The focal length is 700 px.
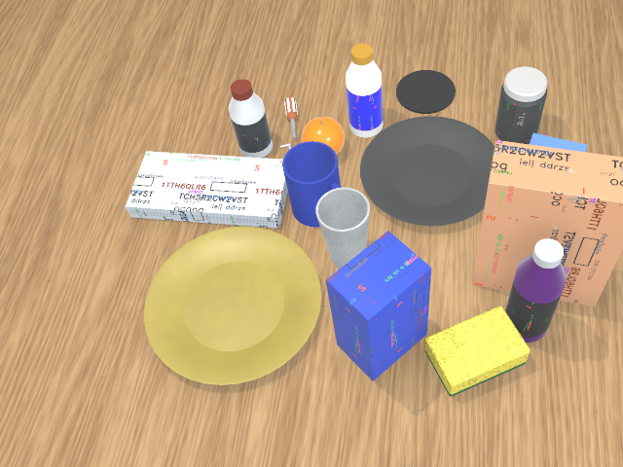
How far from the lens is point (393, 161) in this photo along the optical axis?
3.418ft

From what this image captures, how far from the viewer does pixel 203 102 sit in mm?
1158

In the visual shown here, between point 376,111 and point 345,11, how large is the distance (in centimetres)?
30.4

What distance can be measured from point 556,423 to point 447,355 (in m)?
0.145

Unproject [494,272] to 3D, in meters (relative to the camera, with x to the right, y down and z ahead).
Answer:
(0.231, 0.050, 0.878)

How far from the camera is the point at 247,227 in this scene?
0.987m

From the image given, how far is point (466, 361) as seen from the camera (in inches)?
32.28

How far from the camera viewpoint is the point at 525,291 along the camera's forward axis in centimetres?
77.6

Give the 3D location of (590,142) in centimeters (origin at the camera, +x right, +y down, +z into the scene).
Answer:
(41.2, -13.4, 102.8)

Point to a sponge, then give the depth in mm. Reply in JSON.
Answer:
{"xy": [476, 350], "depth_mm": 826}

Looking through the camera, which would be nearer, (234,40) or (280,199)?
(280,199)

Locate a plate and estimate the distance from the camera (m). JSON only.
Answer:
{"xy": [232, 305], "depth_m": 0.933}

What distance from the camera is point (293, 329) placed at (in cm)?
89.5

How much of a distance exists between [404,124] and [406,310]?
381mm

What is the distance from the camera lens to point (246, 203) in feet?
3.264

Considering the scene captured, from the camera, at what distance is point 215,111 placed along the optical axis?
3.752ft

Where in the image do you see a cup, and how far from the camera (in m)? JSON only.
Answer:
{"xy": [343, 216], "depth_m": 0.930}

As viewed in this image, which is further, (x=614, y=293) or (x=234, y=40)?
(x=234, y=40)

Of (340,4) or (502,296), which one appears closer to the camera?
(502,296)

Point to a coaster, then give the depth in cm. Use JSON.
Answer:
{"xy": [425, 91], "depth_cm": 111.4}

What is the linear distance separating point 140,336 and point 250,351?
6.01 inches
